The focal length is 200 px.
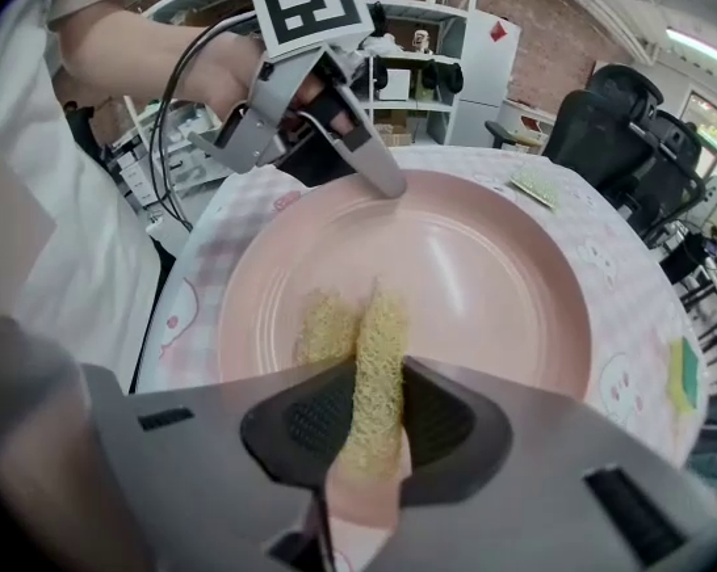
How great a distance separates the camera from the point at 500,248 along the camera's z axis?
0.150 meters

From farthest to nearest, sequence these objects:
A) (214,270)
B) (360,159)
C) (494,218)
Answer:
(214,270) > (494,218) > (360,159)

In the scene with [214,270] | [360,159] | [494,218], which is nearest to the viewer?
[360,159]

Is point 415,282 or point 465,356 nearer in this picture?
point 465,356

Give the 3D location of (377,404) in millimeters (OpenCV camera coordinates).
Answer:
(8, 59, 90)

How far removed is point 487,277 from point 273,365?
0.596 ft

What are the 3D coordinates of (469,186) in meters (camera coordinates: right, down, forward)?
(0.099, -0.088, 0.145)

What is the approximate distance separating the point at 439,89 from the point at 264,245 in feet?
6.657

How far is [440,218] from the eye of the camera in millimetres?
166

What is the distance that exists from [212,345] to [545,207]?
42.7 centimetres

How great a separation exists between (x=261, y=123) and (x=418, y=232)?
5.85 inches

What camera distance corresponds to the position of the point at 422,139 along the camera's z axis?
5.360 ft

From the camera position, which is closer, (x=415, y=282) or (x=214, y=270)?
(x=415, y=282)

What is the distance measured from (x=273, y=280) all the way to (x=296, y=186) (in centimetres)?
16.1

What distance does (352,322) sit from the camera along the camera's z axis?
0.124 m

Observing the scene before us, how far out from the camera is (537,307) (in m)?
0.122

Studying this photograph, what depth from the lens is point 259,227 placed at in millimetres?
208

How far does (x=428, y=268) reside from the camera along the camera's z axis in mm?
161

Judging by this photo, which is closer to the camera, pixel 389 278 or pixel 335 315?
pixel 335 315

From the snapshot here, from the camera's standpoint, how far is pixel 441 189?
15.6 centimetres

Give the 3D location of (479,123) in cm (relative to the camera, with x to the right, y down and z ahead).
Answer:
(115.6, -156.5, 129.6)

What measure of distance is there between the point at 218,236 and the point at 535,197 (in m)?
0.441

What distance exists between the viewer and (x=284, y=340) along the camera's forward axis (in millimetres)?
141
